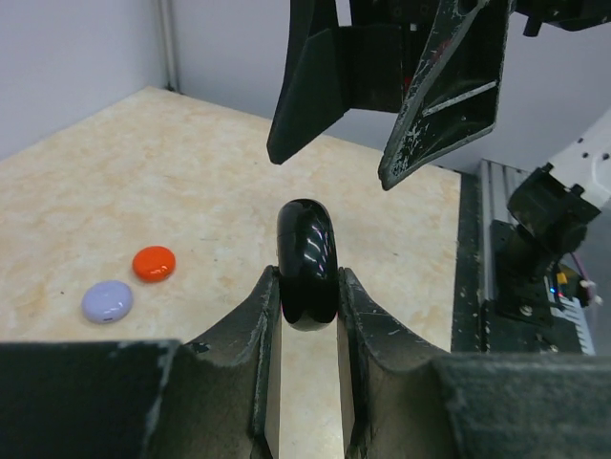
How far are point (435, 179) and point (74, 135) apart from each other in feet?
2.15

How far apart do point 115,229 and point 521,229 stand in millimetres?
542

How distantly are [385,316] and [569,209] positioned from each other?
42.3cm

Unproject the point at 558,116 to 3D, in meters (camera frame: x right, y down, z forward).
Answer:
(0.454, -0.209, 0.677)

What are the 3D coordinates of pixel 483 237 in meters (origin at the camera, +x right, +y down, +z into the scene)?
(0.273, 0.012, 0.586)

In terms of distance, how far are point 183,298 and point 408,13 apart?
36.4 centimetres

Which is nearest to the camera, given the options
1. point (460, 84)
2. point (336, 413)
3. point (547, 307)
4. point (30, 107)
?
point (460, 84)

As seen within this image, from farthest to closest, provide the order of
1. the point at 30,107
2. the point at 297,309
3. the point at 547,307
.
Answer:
the point at 30,107 > the point at 547,307 > the point at 297,309

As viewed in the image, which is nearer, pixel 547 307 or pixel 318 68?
pixel 318 68

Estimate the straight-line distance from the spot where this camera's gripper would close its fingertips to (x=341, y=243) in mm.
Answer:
389

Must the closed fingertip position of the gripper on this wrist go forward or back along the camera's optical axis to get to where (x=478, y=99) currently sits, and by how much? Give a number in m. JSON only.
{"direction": "forward", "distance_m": 0.038}

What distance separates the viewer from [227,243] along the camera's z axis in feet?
1.66

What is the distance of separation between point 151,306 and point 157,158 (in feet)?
1.02

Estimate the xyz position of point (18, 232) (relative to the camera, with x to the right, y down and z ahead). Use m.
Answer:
(-0.372, 0.003, 0.470)

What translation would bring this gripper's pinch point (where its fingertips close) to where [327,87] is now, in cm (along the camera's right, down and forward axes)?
(0.9, -10.2, 6.7)

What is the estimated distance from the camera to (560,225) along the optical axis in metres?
0.43

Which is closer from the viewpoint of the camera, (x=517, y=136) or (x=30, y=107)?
(x=30, y=107)

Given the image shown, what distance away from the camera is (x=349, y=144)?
75.3cm

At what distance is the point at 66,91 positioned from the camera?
2.123 feet

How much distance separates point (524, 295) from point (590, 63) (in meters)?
0.43

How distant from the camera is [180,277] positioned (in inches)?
17.80

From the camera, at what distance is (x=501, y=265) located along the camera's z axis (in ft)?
1.72

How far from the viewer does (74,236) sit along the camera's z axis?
0.48 m

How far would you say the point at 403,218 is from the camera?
0.60 meters

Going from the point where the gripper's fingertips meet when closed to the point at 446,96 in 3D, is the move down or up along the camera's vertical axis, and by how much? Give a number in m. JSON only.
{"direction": "up", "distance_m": 0.081}

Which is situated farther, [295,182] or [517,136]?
[517,136]

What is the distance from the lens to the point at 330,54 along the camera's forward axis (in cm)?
21.1
